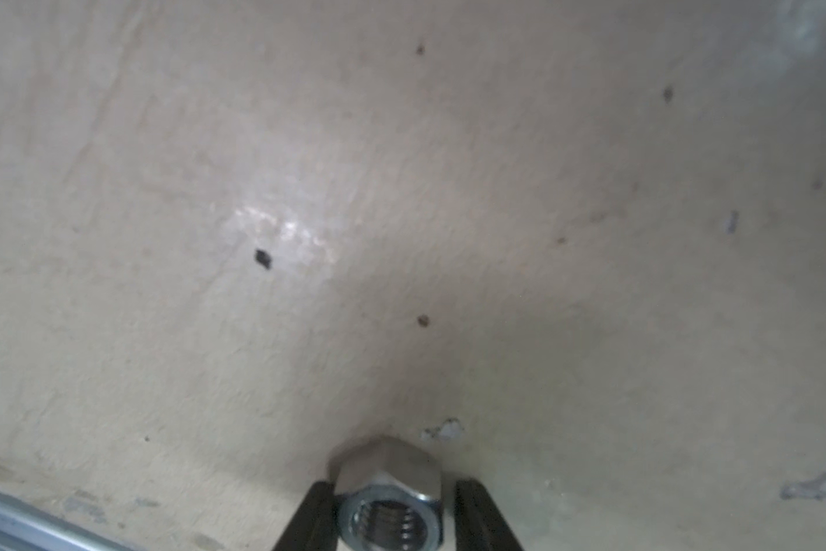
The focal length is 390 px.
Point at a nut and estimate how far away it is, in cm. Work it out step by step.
Position in the image: (390, 479)
Edges: (339, 501), (441, 499)
Span in pixels = √((441 - 339)² + (501 - 499)²) = 102 px
True span ≈ 2.2 cm
Distance from the camera = focal length × true span / span in pixels = 390 × 2.2 / 102 = 8.4 cm
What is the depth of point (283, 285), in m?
0.084
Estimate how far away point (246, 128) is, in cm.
7.4
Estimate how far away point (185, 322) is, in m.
0.090
